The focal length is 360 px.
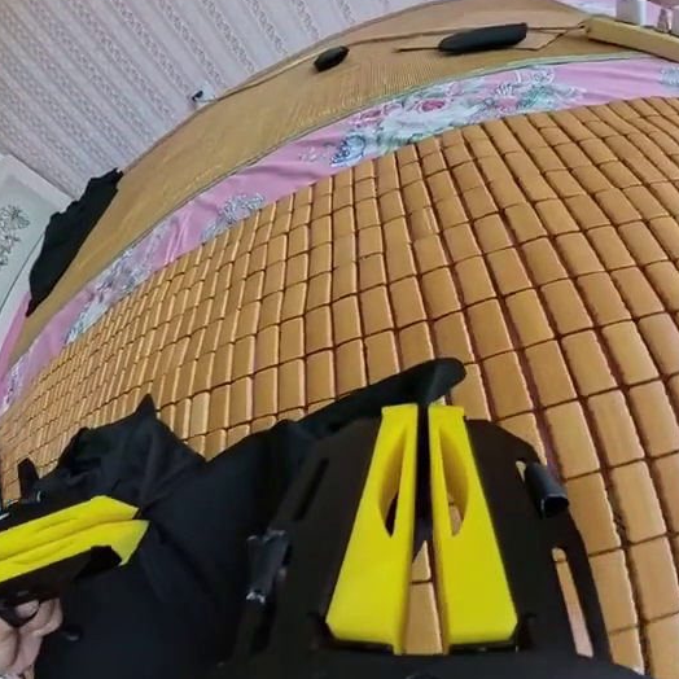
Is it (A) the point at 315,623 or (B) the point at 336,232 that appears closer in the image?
(A) the point at 315,623

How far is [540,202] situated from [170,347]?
0.394m

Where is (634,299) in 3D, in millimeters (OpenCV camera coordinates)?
(177, -33, 174)

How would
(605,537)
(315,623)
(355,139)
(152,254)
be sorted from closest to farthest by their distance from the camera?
(315,623) < (605,537) < (355,139) < (152,254)

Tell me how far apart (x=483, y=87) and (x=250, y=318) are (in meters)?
0.420

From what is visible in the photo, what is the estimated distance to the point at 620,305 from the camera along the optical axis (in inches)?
6.99

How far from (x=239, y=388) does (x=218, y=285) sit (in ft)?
0.515

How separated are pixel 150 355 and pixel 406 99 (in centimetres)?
47.8

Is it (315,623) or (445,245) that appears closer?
(315,623)

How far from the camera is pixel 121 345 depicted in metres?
0.484

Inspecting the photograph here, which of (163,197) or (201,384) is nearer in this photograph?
(201,384)

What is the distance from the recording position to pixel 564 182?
0.251 m

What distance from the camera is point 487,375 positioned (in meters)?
0.201

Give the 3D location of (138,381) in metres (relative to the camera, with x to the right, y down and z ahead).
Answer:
(-0.241, 0.040, 0.404)

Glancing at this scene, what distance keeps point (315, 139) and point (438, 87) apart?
0.192 m

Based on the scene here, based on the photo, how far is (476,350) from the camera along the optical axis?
0.215 meters

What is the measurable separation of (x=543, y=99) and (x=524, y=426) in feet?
1.320

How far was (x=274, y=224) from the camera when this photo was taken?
1.366 ft

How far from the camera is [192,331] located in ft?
1.287

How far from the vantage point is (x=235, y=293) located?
38.1cm

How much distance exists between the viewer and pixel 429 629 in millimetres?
143

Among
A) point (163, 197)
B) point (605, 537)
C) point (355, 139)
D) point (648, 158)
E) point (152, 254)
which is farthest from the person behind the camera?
point (163, 197)

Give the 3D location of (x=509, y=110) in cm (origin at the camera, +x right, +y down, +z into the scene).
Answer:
(17.6, -27.3, 34.9)
